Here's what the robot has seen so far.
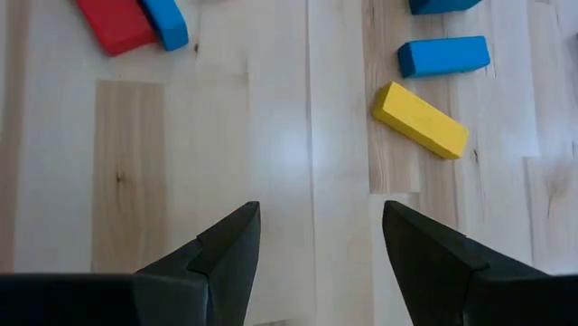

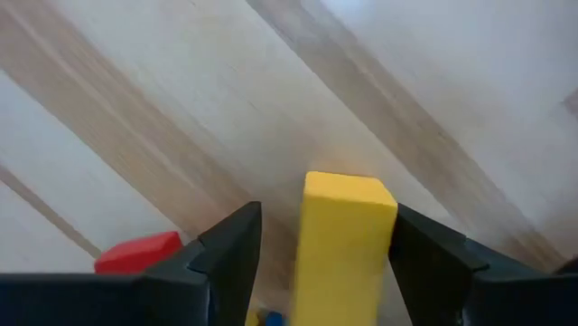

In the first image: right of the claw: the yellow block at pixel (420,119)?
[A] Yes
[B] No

[A]

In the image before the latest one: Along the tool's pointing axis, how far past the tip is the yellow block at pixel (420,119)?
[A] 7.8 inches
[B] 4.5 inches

[B]

